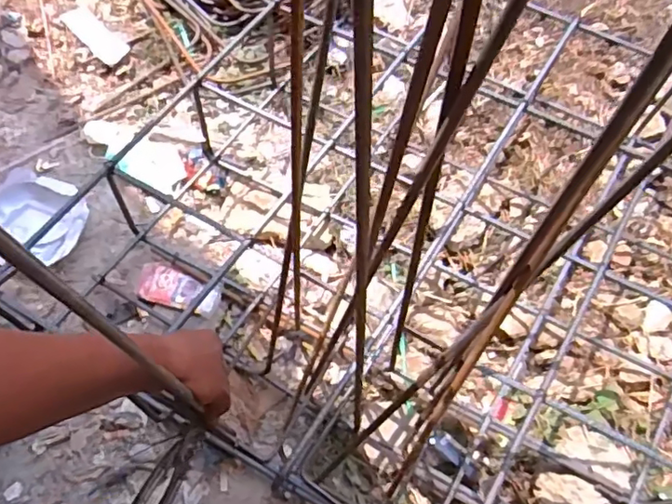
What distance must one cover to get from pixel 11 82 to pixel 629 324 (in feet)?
3.54

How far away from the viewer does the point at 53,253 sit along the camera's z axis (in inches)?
33.48

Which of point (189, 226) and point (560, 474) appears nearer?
point (560, 474)

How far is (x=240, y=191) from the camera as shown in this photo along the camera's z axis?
36.95 inches

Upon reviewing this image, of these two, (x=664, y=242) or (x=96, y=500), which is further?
(x=664, y=242)

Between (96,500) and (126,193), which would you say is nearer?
(96,500)

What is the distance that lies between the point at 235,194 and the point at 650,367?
0.67m

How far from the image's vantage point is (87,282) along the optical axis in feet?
2.78

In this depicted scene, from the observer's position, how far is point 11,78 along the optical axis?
3.212 feet

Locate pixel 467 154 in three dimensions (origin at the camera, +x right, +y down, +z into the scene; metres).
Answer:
(0.228, -0.169, 1.016)

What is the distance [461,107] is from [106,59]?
2.986ft

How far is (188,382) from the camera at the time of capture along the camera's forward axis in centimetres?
49.8

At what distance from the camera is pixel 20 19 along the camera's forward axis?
1.03m

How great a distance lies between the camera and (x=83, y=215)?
869 mm

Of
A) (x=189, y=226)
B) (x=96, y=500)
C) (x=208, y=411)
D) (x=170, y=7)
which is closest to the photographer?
(x=208, y=411)

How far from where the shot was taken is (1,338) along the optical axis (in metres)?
0.36

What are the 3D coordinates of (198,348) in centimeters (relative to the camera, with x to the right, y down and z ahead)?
(-12.2, 8.5, 51.6)

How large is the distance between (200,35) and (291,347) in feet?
1.93

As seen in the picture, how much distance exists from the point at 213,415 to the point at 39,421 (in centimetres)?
20.2

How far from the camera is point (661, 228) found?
3.097 feet

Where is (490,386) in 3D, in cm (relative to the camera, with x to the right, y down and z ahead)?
(22.1, 19.3, 85.0)

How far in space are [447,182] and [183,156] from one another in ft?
1.43

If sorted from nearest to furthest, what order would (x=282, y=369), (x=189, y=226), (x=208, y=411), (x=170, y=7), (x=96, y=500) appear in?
(x=208, y=411) < (x=96, y=500) < (x=282, y=369) < (x=189, y=226) < (x=170, y=7)
